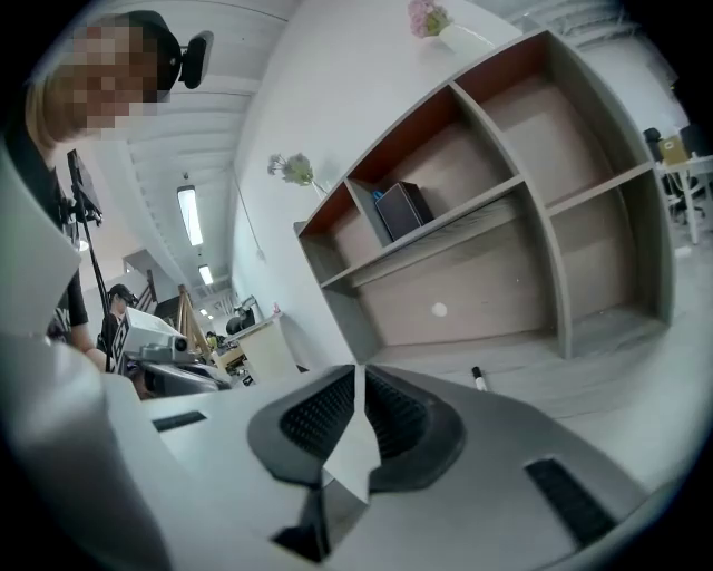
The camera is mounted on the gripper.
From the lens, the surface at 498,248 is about 27 centimeters away.
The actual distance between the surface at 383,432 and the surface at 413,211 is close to 33 centimeters.
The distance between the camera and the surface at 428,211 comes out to 32 centimeters.
